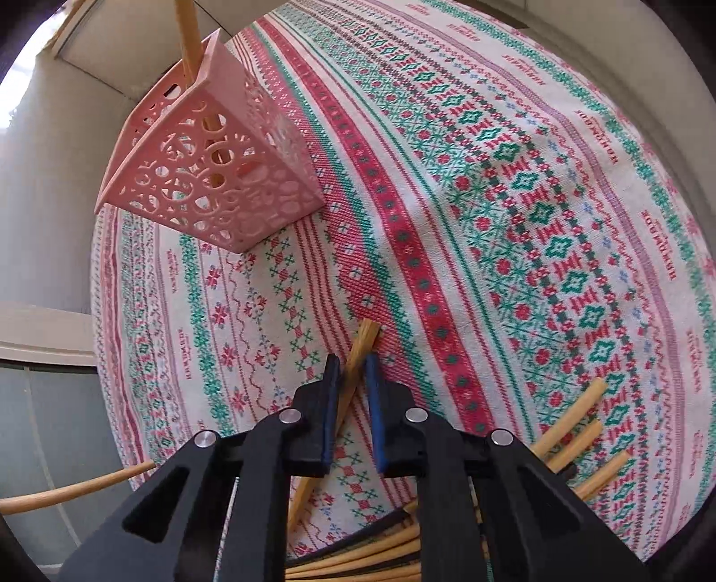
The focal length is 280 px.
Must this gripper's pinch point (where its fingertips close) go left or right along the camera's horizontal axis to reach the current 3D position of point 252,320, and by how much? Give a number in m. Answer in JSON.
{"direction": "left", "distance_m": 0.060}

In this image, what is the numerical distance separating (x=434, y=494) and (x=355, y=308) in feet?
0.306

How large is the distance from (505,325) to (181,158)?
14.6cm

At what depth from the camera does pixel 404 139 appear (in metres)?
0.136

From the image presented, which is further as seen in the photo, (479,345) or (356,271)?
(356,271)

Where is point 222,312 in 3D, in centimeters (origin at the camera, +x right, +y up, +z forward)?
(-8.4, -1.0, 16.2)

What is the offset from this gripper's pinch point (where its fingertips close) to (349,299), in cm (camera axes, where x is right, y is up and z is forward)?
(-0.3, 3.5, 0.3)

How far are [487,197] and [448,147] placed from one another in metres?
0.036

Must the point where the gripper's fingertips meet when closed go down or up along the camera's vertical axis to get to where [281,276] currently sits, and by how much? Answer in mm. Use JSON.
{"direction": "up", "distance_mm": 48}

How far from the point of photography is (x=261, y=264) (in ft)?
0.512

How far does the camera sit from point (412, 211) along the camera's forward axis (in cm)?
12.7

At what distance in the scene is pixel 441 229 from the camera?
121 mm

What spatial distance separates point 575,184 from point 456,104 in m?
0.083

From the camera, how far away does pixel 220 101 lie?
6.4 centimetres

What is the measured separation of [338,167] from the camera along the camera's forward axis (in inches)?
5.81

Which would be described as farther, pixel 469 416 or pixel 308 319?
pixel 308 319

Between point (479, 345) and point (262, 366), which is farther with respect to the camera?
point (262, 366)

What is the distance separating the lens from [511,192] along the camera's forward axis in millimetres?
110

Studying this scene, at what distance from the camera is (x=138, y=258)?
0.720ft

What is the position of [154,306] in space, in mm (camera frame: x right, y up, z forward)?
(-173, -9, 195)

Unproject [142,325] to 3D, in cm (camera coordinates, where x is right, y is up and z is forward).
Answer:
(-19.4, -2.7, 19.8)

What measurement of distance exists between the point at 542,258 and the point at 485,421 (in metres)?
0.076

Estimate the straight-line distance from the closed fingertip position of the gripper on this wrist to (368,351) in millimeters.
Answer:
14

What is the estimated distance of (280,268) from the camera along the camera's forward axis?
0.150 m

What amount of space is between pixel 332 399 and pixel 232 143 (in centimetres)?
9.8
